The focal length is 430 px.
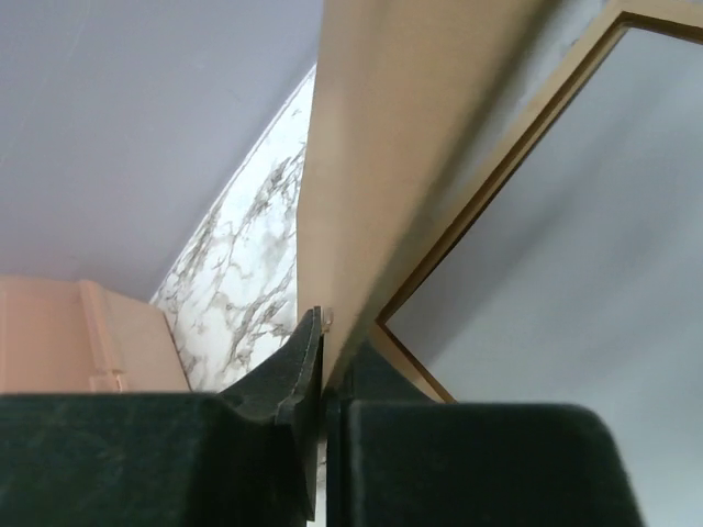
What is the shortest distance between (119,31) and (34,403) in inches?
21.01

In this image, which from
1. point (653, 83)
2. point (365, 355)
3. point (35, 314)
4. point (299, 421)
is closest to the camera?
point (299, 421)

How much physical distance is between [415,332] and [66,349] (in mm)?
373

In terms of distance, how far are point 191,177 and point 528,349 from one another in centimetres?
48.7

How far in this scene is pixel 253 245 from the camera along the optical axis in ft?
1.794

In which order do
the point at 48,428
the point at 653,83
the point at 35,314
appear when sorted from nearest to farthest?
the point at 48,428 → the point at 653,83 → the point at 35,314

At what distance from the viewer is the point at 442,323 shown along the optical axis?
36.0cm

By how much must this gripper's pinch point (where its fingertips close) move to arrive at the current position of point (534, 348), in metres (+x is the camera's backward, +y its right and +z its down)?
(-0.162, 0.137, 0.039)

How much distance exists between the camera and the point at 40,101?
447mm

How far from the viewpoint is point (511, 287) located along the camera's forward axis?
0.333 metres

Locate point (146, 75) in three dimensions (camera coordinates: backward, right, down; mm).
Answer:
(-484, -236, -220)

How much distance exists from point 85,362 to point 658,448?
20.14 inches

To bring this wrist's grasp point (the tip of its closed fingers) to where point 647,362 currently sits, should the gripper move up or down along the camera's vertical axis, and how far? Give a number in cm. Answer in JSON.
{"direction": "down", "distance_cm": 4.1}

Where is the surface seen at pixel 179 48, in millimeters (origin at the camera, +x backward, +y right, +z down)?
(-484, -199, -250)

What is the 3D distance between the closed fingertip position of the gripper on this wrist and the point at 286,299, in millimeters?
342

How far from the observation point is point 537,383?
0.996ft

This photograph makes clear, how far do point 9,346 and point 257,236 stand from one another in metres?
0.279

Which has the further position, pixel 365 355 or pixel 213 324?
pixel 213 324

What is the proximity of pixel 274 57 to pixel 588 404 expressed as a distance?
0.515 m

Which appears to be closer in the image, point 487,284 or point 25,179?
point 487,284

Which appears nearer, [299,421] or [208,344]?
[299,421]

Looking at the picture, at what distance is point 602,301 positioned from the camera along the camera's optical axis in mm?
292

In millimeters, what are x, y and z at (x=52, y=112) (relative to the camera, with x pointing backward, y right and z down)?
(-459, -326, -169)

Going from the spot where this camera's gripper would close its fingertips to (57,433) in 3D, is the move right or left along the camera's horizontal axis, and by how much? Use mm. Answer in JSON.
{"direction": "left", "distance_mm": 16}

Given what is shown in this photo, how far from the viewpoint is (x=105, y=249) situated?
59.3 cm

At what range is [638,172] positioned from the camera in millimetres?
298

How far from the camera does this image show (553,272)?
31.6cm
